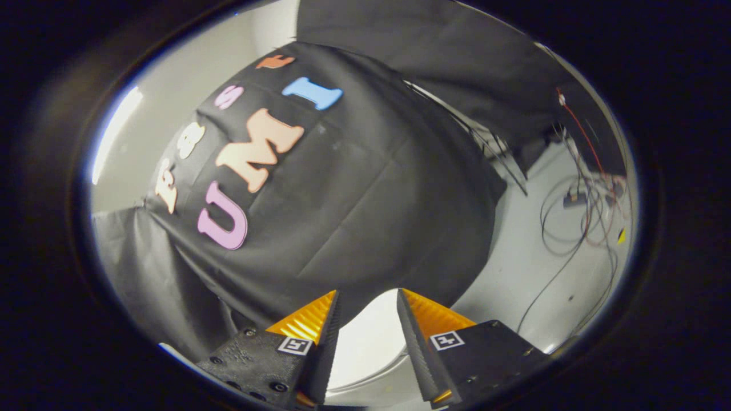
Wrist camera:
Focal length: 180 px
Query: Compute the depth of the point at (497, 190) in camera coordinates.
Result: Roughly 752 mm.
Query: What distance is the point at (432, 127) from the camera at?
Result: Roughly 660 mm.
Query: distance camera the point at (231, 301)
Result: Roughly 542 mm.
